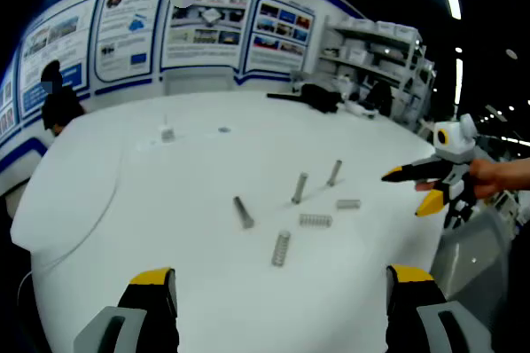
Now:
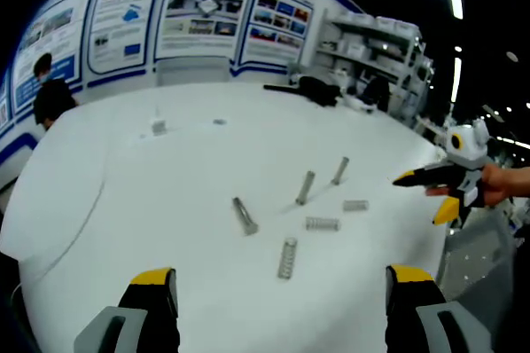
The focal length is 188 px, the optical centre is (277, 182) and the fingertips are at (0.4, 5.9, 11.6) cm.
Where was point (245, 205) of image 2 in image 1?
[244, 203]
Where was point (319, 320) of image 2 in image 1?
[316, 316]
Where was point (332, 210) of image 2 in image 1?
[326, 208]
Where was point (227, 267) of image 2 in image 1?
[226, 256]
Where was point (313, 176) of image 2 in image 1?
[306, 177]
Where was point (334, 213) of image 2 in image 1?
[327, 210]
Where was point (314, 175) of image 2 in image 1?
[307, 176]
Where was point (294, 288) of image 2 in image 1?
[288, 278]
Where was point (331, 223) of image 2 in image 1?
[324, 219]
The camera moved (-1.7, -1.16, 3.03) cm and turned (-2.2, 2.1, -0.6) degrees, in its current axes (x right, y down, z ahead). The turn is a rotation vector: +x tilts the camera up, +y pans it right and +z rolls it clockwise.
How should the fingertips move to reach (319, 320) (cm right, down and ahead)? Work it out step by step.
In image 1: (316, 316)
Lens distortion: too large to triangulate
Depth ≈ 15.7 cm
Right of the camera ≈ 4.4 cm
Down from the camera ≈ 14.7 cm
From the fingertips = (right, down, depth) - fingertips = (4.4, 14.7, 15.7) - (0.4, 5.9, 11.6) = (4.0, 8.8, 4.1) cm
If I closed now, would that point be between the fingertips? no
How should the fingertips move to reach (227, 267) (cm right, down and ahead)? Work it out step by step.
In image 1: (226, 256)
Lens distortion: too large to triangulate
Depth ≈ 18.8 cm
Right of the camera ≈ -5.6 cm
Down from the camera ≈ 9.4 cm
From the fingertips = (right, down, depth) - fingertips = (-5.6, 9.4, 18.8) - (0.4, 5.9, 11.6) = (-6.0, 3.5, 7.2) cm
If I closed now, would that point be between the fingertips? no
